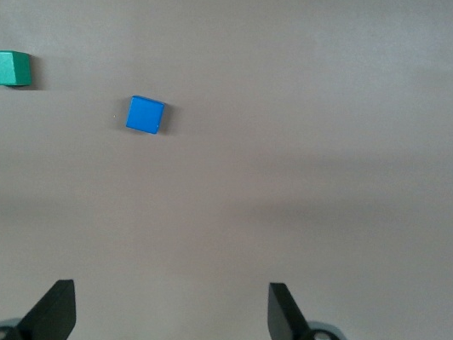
If a robot asked for the item further left, in the camera's view, chose wrongly, which did it take, the green cube at (5, 68) or the blue cube at (146, 115)?
Answer: The blue cube.
If the blue cube at (146, 115) is struck on the side facing away from the green cube at (5, 68), which way does it get knocked from the camera's view, left or right?
Answer: Left.
